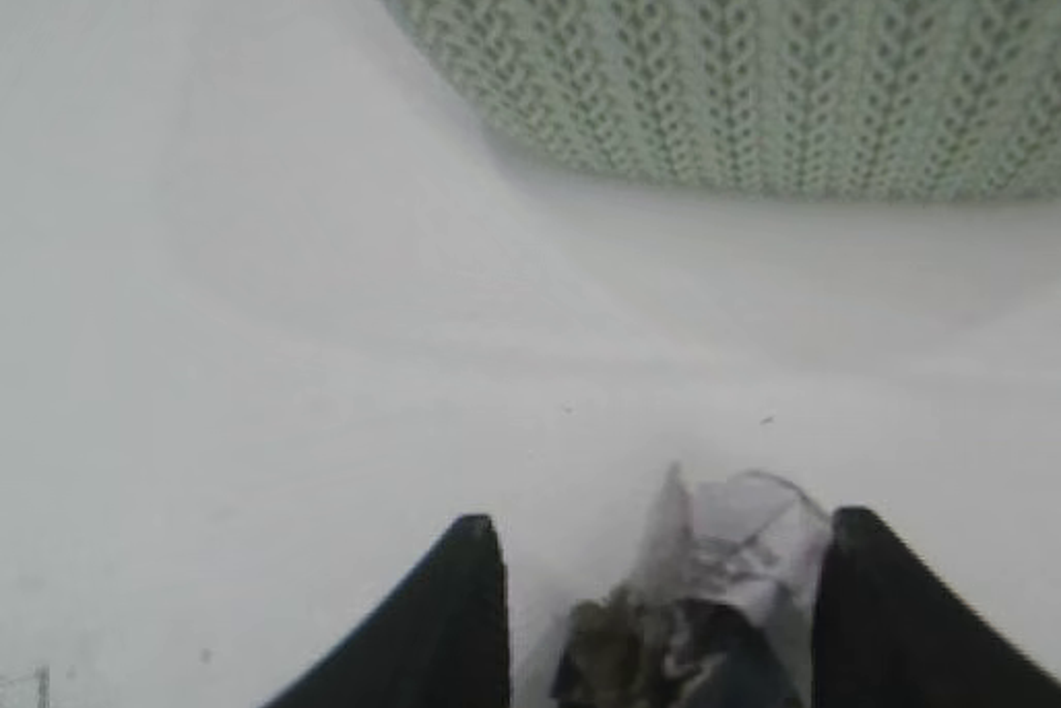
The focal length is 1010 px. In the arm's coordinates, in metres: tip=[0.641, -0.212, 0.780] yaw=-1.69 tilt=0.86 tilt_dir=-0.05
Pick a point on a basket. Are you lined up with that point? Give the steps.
Basket: at (896, 36)
Spot straight below the gripper: (661, 564)
Offset right in the image ≈ 0.030 m
Offset up in the image ≈ 0.051 m
Image right, in the arm's axes = (cos(yaw), sin(yaw)) = (cos(-1.69), sin(-1.69)) = (-0.119, -0.993)
Image up, in the arm's axes = (-sin(yaw), cos(yaw)) = (0.993, -0.119)
Move = offset right × image right + offset up × image up = 0.030 × (-0.119, -0.993) + 0.051 × (0.993, -0.119) = (0.047, -0.036) m
Target = tip + move = (0.641, -0.212) + (0.047, -0.036) = (0.688, -0.248) m
Length of the move = √(0.047² + (-0.036)²) = 0.059 m
Lined up (within 0.02 m)? 0.059 ≥ 0.02, so no
